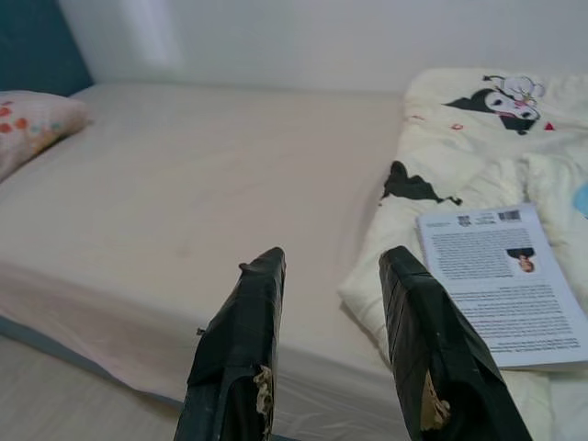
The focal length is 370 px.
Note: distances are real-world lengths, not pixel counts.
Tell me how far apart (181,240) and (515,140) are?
66.3cm

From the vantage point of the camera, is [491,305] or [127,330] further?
[127,330]

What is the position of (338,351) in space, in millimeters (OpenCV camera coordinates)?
(59, 172, 476)

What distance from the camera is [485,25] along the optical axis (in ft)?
2.941

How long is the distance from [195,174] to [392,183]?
1.432 ft

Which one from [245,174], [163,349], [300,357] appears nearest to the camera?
[300,357]

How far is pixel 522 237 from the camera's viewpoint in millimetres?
463

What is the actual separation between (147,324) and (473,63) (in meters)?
0.959

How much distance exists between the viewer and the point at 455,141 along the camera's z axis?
2.397ft

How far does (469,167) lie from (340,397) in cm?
44.2

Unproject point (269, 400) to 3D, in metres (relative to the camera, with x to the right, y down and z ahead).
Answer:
(-0.004, 0.031, 0.064)

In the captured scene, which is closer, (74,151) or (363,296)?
(363,296)

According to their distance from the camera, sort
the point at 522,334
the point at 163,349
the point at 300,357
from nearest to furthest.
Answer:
the point at 522,334, the point at 300,357, the point at 163,349

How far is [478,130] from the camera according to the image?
759 millimetres

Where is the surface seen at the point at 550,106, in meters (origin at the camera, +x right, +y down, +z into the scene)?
(0.569, -0.241, 0.822)

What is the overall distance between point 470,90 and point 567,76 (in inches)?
8.56

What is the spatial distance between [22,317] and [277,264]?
0.912m

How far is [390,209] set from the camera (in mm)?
610

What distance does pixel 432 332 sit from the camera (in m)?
0.069

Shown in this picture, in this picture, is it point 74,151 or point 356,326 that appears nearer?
point 356,326

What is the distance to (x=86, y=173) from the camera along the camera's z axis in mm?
902

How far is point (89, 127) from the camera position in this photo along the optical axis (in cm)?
111.4

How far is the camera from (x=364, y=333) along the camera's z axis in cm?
48.9
